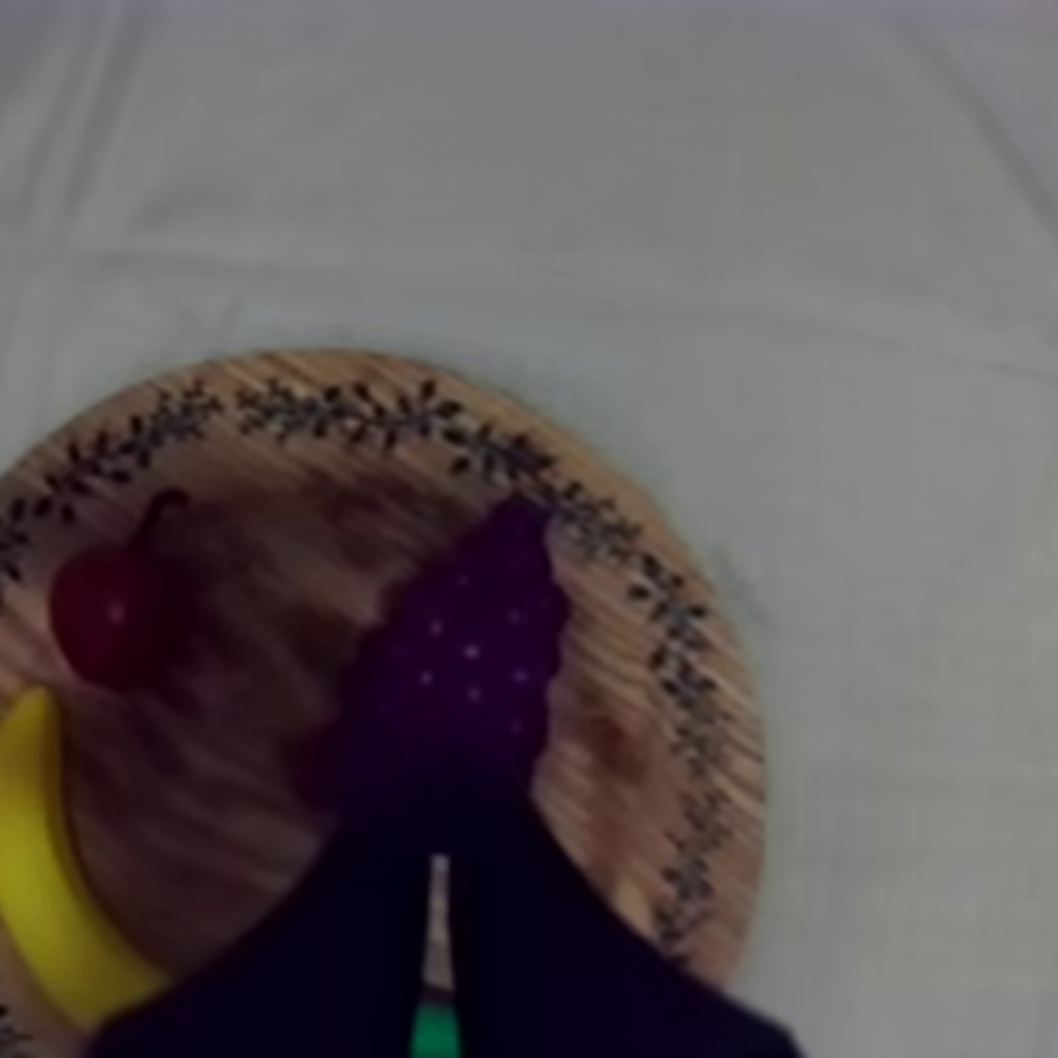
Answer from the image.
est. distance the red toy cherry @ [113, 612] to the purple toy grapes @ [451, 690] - 11 centimeters
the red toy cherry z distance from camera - 32 centimeters
